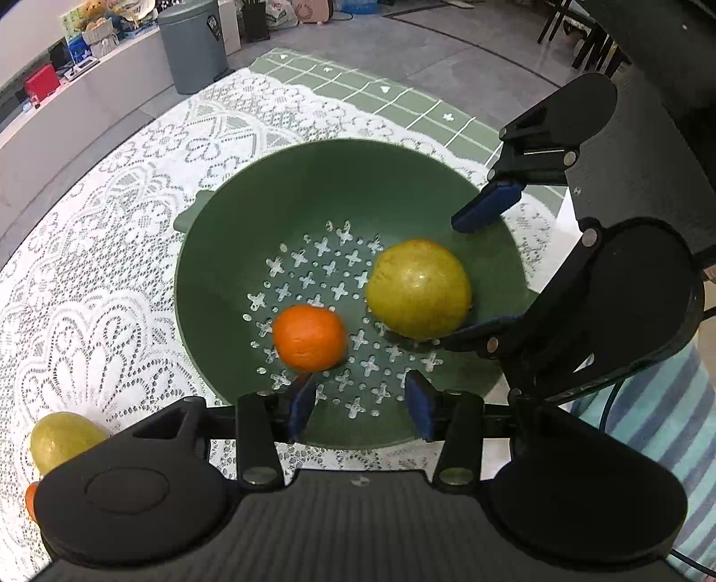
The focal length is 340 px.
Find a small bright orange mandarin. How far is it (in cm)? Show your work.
Location: (309, 336)
Endpoints: (273, 336), (346, 340)
Span in pixels = √((346 - 273)² + (340 - 336)²) = 73 px
Actual span ≈ 4.4 cm
Depth = focal length · actual span / span in pixels = 340 · 4.4 / 73 = 20.5 cm
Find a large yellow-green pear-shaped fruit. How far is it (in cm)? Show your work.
Location: (419, 292)
Endpoints: (374, 267), (467, 313)
Span in pixels = √((467 - 374)² + (313 - 267)²) = 104 px
Actual span ≈ 6.5 cm
Depth = focal length · actual span / span in pixels = 340 · 6.5 / 104 = 21.2 cm
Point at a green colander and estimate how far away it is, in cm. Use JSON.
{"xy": [302, 225], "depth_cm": 25.9}
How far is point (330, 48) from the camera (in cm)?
128.6
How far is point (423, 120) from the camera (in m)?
0.364
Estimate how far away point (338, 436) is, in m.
0.151
